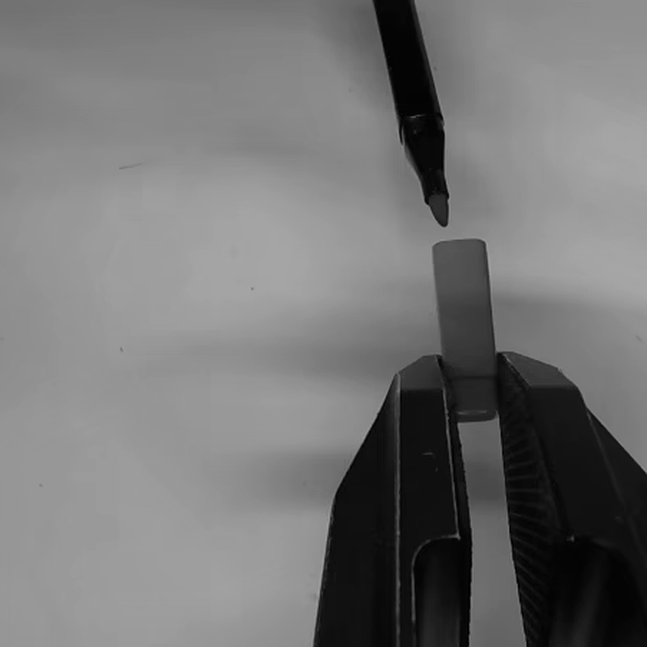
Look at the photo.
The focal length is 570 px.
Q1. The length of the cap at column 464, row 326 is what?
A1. approx. 3.2 centimetres

